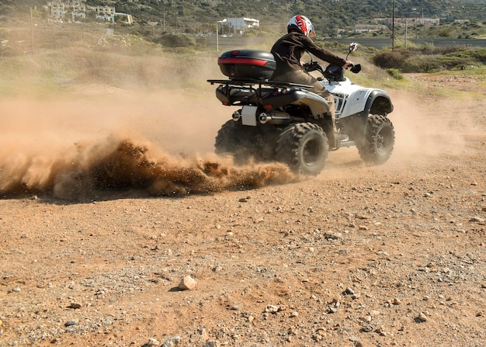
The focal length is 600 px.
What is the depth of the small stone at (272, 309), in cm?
401.6
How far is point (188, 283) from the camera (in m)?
4.398
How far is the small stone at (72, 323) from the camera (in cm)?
382.4
